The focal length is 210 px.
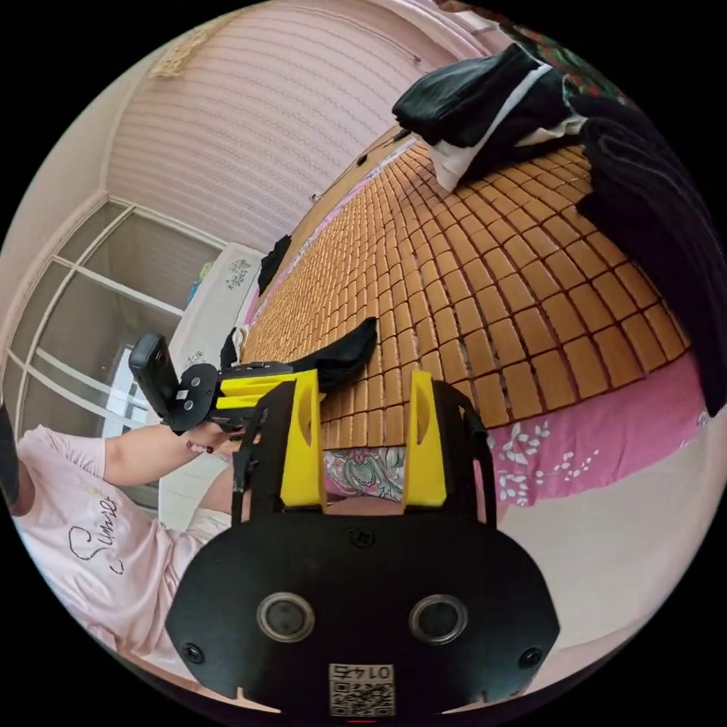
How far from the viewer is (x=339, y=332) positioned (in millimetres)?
350

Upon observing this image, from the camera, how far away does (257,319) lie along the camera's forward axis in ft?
4.166

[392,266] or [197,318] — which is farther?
[197,318]

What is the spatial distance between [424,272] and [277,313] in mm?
731

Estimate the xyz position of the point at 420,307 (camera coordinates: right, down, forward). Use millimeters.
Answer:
(62, -72, 228)

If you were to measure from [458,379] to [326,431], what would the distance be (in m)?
0.198

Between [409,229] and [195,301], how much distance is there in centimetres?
186.4

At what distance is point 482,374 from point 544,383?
0.163ft

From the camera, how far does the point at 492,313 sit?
6.36 inches

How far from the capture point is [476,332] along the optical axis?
0.168m

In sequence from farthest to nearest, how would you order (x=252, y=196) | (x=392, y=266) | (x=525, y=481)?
1. (x=252, y=196)
2. (x=392, y=266)
3. (x=525, y=481)

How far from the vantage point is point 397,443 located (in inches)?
7.78

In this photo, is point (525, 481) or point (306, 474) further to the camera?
point (525, 481)

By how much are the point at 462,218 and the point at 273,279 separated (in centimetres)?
156.7

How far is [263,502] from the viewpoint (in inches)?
2.15

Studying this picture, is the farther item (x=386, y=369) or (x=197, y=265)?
(x=197, y=265)

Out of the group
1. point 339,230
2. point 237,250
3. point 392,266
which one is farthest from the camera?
point 237,250

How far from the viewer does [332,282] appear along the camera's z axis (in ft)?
1.509

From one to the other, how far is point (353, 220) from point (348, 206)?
0.669 feet

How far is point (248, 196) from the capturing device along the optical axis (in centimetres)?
133.1

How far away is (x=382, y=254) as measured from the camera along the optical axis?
32.3cm

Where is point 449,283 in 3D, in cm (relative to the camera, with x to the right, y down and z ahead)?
(9.0, -9.4, 20.6)

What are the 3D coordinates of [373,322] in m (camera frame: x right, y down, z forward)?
(0.011, -0.064, 0.278)
